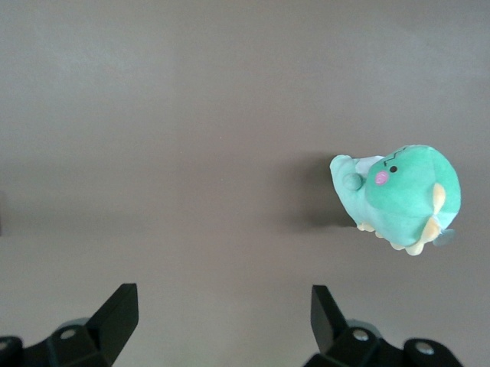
Which way to the green plush dinosaur seen at <402, 195> from the tool tip, left or right?
=> right
Tell me the along-axis distance from the gripper's tips to the green plush dinosaur seen at <402, 195>. (in mm) Number only.
=> 169
up or down in the cam view to aim at the green plush dinosaur seen at <402, 195>
=> up
